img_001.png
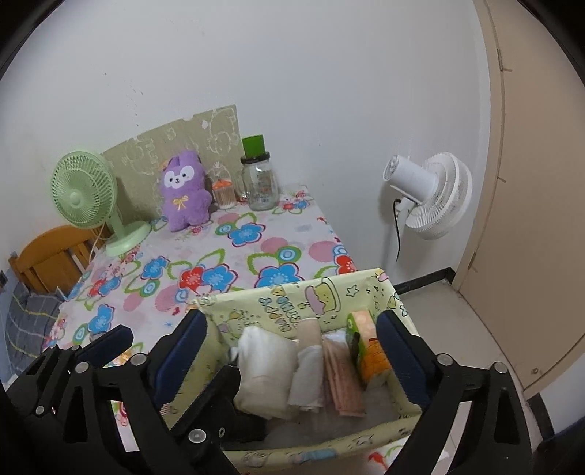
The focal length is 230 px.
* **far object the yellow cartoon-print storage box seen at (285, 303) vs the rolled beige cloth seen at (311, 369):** The yellow cartoon-print storage box
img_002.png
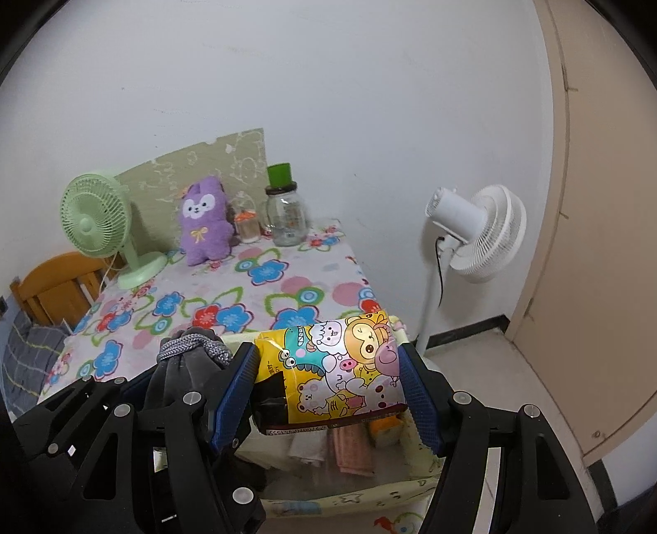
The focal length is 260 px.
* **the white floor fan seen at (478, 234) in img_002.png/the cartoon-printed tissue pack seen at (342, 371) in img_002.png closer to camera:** The cartoon-printed tissue pack
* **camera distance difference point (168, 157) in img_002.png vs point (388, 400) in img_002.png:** 45.9 centimeters
